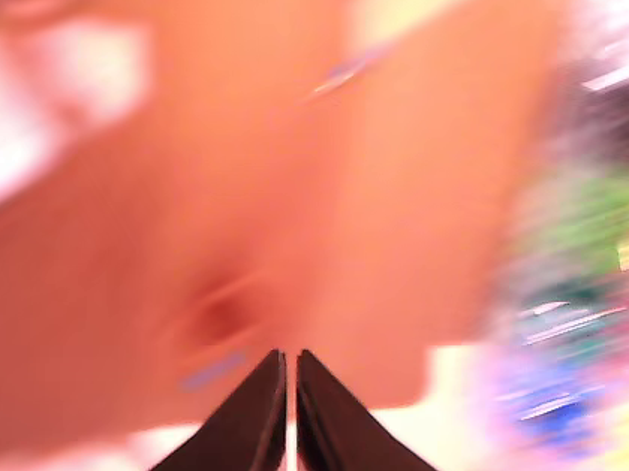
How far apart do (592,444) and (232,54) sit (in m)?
0.129

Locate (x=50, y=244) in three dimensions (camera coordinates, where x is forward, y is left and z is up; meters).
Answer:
(0.151, 0.060, -0.002)

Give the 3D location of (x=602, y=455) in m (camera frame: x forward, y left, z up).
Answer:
(0.174, -0.071, -0.055)

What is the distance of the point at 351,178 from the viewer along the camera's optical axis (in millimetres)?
162

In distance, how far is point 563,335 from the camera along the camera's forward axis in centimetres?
16.6

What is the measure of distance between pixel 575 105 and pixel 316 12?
6.4cm

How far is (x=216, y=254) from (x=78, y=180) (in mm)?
36

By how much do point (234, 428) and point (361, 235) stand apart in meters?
0.076

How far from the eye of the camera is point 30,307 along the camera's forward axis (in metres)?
0.153

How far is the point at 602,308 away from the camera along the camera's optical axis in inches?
6.56

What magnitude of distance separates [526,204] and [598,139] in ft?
0.072

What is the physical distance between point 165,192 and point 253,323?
3.8cm

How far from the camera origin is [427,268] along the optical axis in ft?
0.554

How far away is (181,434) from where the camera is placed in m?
0.165

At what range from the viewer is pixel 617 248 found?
0.541ft

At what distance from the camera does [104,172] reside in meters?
0.151

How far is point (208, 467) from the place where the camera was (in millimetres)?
87

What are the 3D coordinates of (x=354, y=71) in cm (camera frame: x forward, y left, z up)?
(15.8, -0.9, 3.8)
